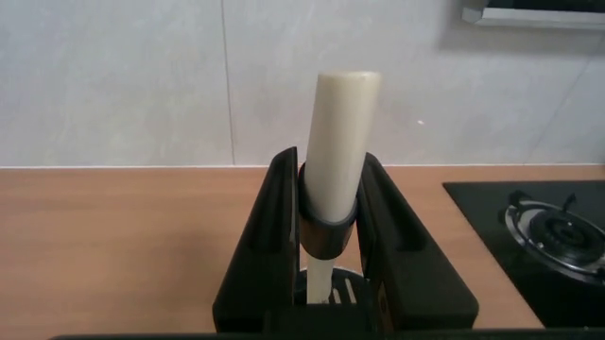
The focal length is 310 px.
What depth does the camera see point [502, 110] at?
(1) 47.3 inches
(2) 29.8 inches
2
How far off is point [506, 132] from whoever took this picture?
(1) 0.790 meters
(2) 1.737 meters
1
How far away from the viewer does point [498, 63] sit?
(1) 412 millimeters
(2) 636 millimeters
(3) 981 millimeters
2
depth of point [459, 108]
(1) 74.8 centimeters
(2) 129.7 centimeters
1
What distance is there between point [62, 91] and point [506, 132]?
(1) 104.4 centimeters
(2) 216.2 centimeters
1
